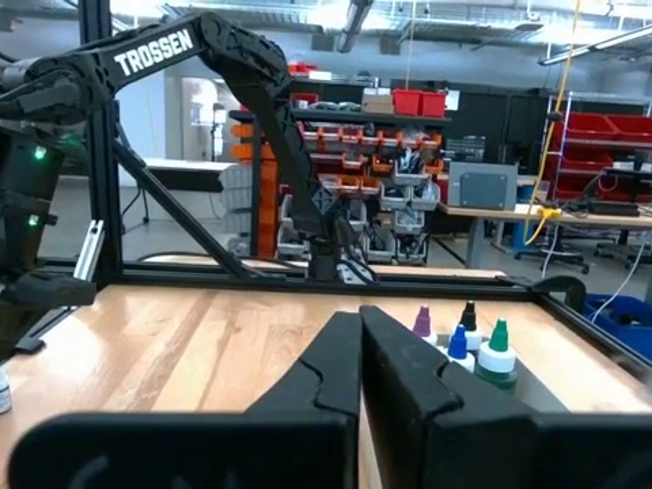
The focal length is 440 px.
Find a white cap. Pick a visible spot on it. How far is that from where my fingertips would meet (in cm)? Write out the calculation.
Where the fingertips would meet: at (358, 321), depth: about 10.9 cm
White cap: at (496, 360), depth: about 34.1 cm
Forward = object depth - fingertip depth = 34.1 - 10.9 = 23.2 cm
Right of the fingertips: about 13.0 cm
Down from the fingertips: about 7.0 cm
Total distance = sqrt(forward^2 + right^2 + down^2) = sqrt(23.2^2 + 13.0^2 + 7.0^2) = 27.5 cm
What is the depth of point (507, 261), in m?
3.491
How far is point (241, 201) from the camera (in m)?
2.796
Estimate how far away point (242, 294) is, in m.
0.715
